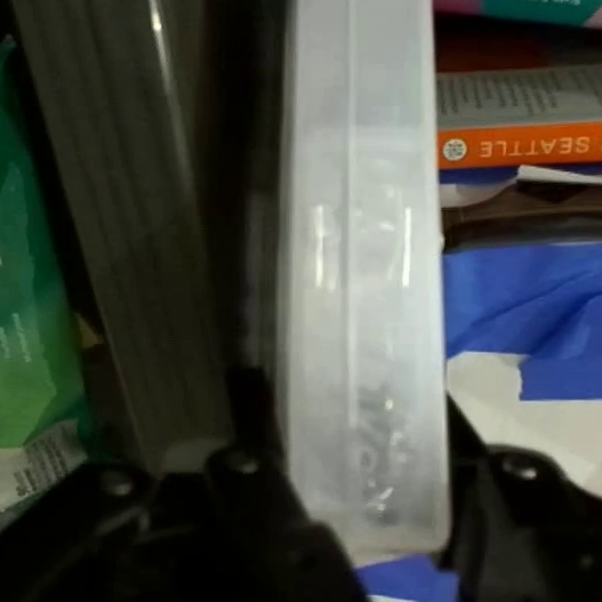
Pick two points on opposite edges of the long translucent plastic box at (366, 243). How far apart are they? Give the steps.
Real span ≈ 2.8 cm
Opposite edges: (278, 246), (442, 241)
Apparent span = √((442 − 278)² + (246 − 241)²) = 164 px
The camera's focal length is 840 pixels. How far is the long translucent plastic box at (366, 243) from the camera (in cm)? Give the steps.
Depth = focal length × real span / apparent span = 840 × 2.8 / 164 = 14.3 cm
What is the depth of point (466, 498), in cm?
13.6
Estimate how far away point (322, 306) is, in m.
0.14
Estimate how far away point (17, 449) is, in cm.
40.5
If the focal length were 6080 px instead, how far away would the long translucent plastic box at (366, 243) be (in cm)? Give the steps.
Depth = focal length × real span / apparent span = 6080 × 2.8 / 164 = 103.8 cm
